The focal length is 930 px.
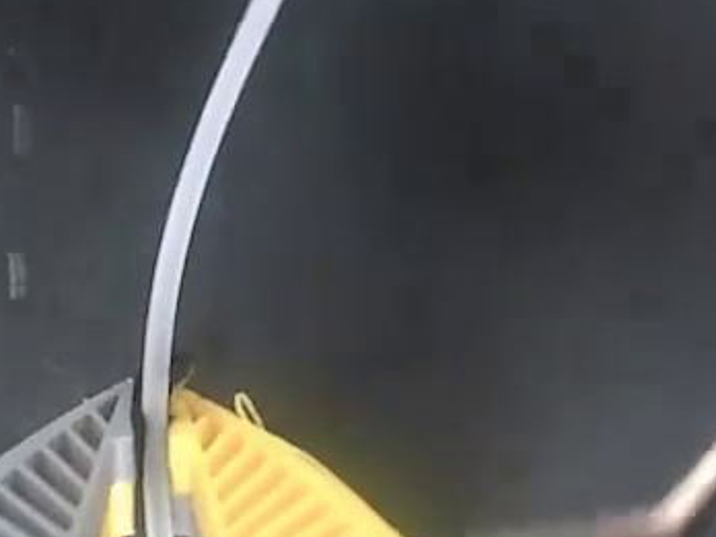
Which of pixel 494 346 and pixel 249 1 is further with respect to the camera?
pixel 494 346

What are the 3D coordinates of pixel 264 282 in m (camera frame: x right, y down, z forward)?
(-0.017, 0.003, 0.174)

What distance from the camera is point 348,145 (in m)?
0.165

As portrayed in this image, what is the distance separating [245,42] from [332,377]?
0.067m

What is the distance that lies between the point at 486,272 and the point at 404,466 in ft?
0.148

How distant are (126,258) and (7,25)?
46 millimetres

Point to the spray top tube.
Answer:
[194,180]

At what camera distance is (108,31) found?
15.2 centimetres

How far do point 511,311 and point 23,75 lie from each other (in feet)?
0.323

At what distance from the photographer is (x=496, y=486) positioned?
19.8 cm

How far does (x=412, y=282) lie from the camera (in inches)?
6.97

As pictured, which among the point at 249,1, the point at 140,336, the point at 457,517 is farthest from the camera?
the point at 457,517

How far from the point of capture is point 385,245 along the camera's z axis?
0.173m

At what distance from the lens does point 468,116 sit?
0.166m

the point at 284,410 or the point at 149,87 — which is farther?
the point at 284,410

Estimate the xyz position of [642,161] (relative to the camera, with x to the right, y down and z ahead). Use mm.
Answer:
(50, -19, 173)

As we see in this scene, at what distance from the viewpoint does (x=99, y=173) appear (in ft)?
0.531

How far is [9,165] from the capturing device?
0.159 m
